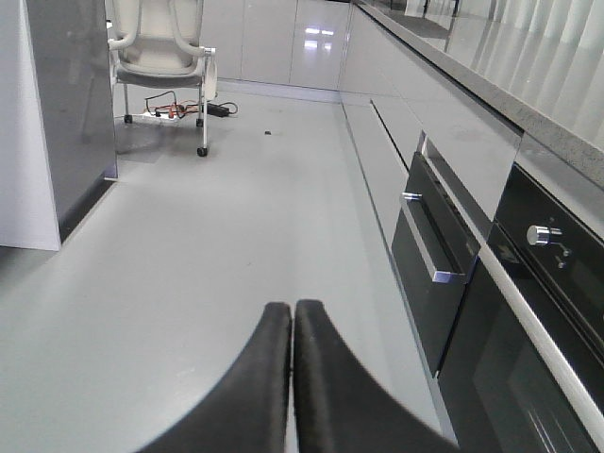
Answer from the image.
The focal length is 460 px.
Operator: Depth to point x=243, y=92, please. [m] A rough figure will do.
Robot: 3.9 meters.
Operator: Which one is more distant from the lens: point x=343, y=263 or point x=244, y=315?
Robot: Point x=343, y=263.
Operator: Tell me if point x=157, y=62 is farther away than point x=572, y=171. Return a boolean.
Robot: True
